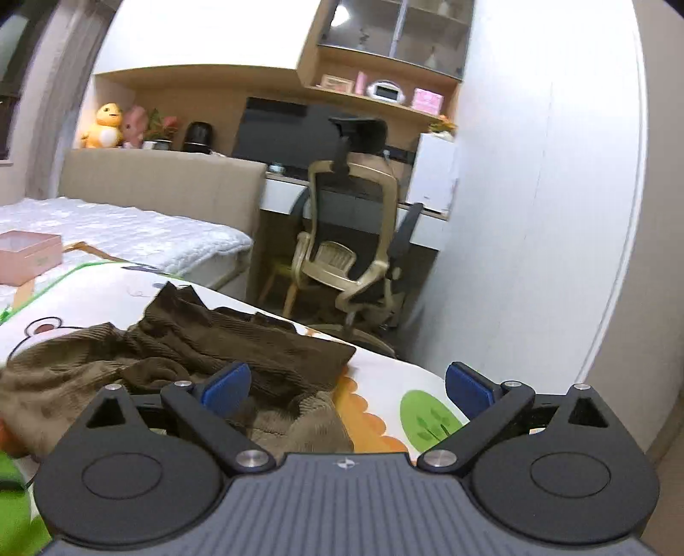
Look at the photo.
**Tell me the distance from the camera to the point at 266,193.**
The distance between the camera and the point at 266,193 comes out to 1.49m.

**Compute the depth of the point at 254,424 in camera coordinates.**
Seen from the camera, the point at 254,424 lies at a depth of 0.27m.

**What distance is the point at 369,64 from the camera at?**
From where the picture was taken, the point at 369,64 is about 1.65m away.

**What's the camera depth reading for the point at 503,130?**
From the lens, the point at 503,130 is about 1.01m away.

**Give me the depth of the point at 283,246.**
From the lens, the point at 283,246 is about 1.78m away.

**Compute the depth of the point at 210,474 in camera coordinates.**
The depth of the point at 210,474 is 0.05m.

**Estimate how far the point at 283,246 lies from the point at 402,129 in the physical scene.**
The real-world distance between the point at 402,129 and the point at 283,246 is approximately 1.06m.

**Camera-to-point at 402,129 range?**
The camera is separated from the point at 402,129 by 1.86m.

